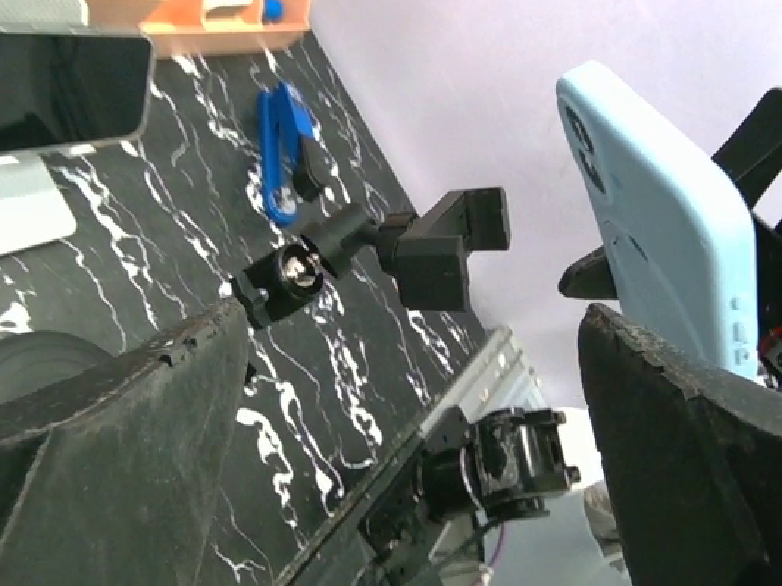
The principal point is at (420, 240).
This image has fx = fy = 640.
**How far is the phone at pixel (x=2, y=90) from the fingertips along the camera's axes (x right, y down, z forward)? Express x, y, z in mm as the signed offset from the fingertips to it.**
(-221, -98, 187)

